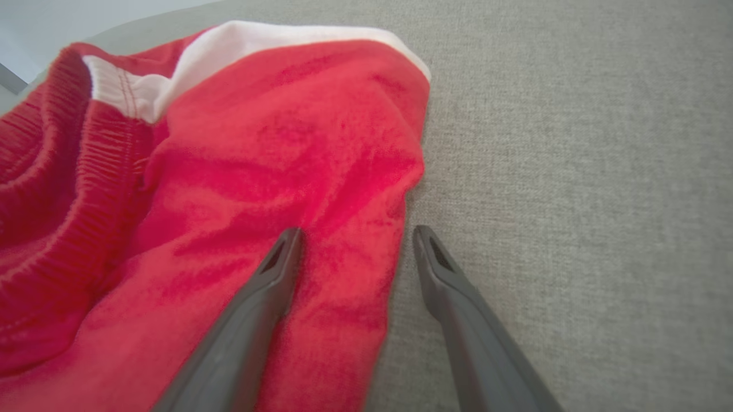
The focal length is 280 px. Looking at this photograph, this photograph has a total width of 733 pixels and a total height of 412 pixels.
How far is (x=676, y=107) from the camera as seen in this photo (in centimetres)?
9.5

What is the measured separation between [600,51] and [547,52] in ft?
0.068

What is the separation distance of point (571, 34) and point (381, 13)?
0.344 ft

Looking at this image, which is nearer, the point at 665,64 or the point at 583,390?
the point at 583,390

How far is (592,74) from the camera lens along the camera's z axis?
11.2 centimetres

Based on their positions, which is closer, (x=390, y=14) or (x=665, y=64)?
(x=665, y=64)

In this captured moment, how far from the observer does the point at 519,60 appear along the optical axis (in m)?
0.125

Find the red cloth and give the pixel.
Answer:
[257,160]

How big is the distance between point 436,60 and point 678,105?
99mm

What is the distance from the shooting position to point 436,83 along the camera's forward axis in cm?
13.2

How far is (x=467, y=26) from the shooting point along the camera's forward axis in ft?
0.478

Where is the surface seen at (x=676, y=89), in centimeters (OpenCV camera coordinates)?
(11.5, -5.1, 9.7)

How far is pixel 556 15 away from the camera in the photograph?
0.132 metres

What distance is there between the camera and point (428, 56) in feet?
0.469

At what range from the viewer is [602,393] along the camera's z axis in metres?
0.065

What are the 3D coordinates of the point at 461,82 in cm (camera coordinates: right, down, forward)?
(4.3, -6.7, 12.8)

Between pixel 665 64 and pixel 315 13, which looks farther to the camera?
pixel 315 13

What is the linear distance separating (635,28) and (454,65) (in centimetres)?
7.7
